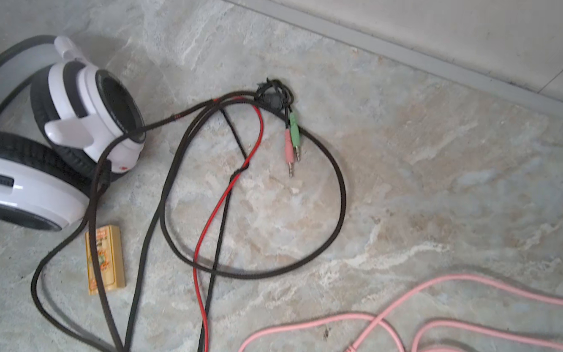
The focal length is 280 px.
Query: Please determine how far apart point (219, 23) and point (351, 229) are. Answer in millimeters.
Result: 279 mm
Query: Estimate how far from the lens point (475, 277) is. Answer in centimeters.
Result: 23.6 cm
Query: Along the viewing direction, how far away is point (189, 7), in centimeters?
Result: 38.2 cm
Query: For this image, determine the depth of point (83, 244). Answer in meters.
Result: 0.287 m
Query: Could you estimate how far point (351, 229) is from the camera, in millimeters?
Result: 271 mm
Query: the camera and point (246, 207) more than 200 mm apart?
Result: Yes
